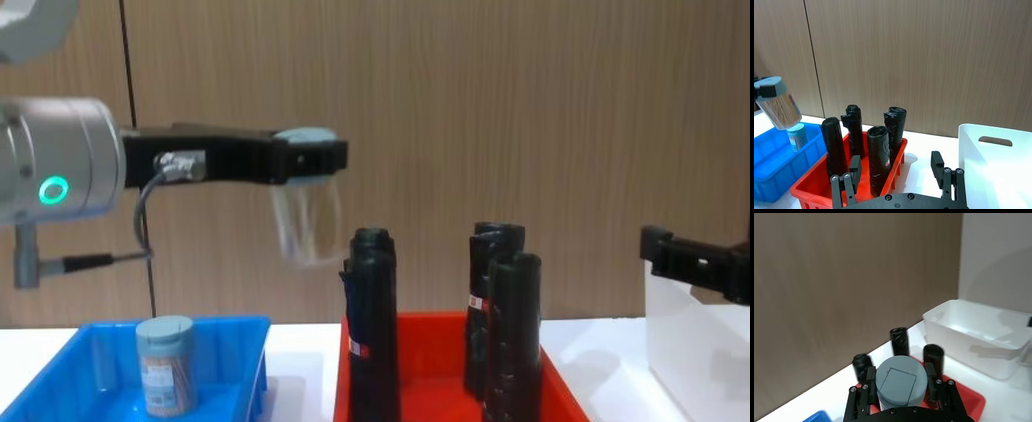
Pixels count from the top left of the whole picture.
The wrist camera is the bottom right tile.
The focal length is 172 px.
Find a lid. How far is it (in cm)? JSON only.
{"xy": [899, 382], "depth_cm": 16.4}
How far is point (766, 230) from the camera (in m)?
0.352
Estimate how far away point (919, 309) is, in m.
0.772
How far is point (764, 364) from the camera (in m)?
0.415
